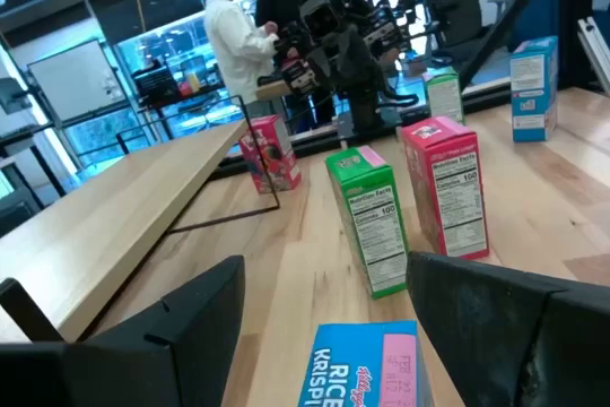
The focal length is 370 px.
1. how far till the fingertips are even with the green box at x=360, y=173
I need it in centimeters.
19.2
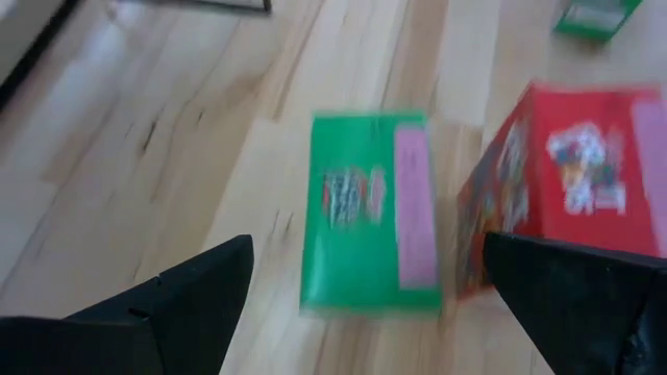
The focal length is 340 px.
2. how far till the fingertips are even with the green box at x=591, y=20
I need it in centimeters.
19.6
